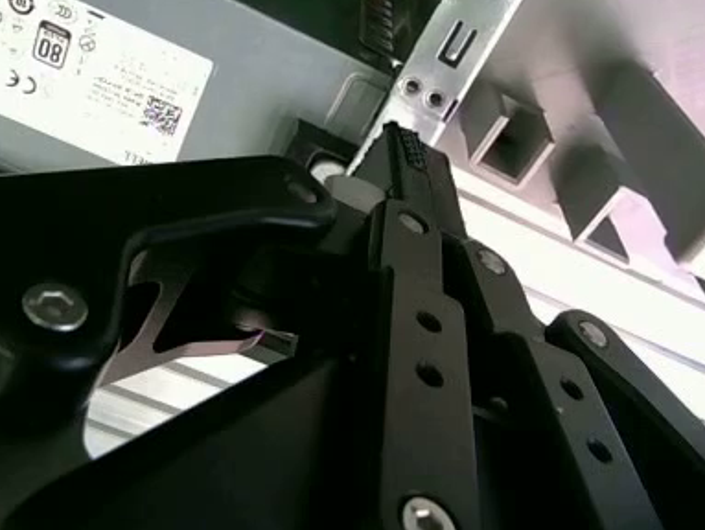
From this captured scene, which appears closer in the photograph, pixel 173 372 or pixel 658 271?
pixel 173 372

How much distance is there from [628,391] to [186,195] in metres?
0.070

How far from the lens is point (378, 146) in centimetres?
15.8

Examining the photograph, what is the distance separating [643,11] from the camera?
331 mm

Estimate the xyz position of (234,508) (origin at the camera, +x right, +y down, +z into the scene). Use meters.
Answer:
(-0.011, 0.023, 0.069)

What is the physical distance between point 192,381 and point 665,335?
28.5 centimetres

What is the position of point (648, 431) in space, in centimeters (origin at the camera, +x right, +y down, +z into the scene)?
(4.2, 2.3, 10.4)

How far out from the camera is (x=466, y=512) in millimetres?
70

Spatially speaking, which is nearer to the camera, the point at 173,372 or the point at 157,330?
the point at 157,330

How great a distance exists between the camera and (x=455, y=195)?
145mm

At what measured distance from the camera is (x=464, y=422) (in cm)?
8.2

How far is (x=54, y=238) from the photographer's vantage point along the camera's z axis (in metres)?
0.085

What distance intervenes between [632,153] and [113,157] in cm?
21.7

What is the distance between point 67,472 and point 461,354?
4.9 centimetres

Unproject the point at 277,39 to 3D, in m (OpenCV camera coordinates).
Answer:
(-0.020, -0.060, 0.192)

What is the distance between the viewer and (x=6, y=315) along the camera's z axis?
73 mm

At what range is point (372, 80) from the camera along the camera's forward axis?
0.197 metres

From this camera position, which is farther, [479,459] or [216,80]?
[216,80]

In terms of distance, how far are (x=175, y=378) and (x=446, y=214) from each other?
0.285 metres

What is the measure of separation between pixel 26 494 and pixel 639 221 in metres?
0.380

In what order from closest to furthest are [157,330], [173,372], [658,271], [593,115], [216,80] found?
[157,330], [216,80], [593,115], [173,372], [658,271]

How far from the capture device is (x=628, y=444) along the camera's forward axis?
0.344 feet

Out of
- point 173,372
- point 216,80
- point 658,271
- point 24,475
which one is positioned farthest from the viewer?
point 658,271
